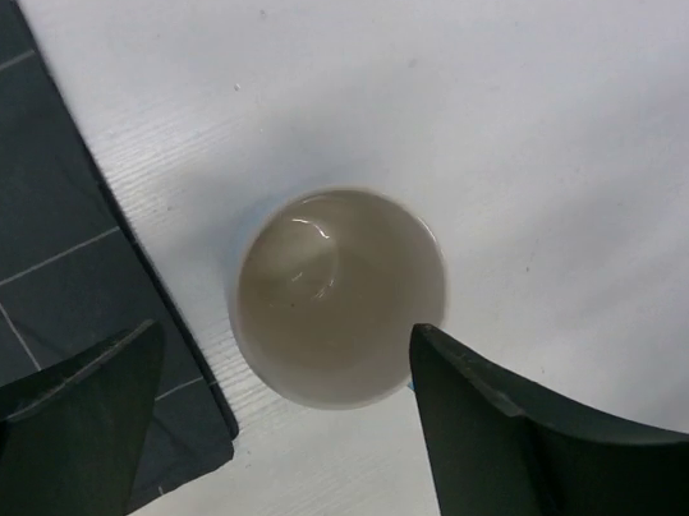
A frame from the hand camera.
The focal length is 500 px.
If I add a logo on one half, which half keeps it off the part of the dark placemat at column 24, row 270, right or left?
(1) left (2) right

2

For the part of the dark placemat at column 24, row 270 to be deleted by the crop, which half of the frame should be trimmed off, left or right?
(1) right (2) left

2

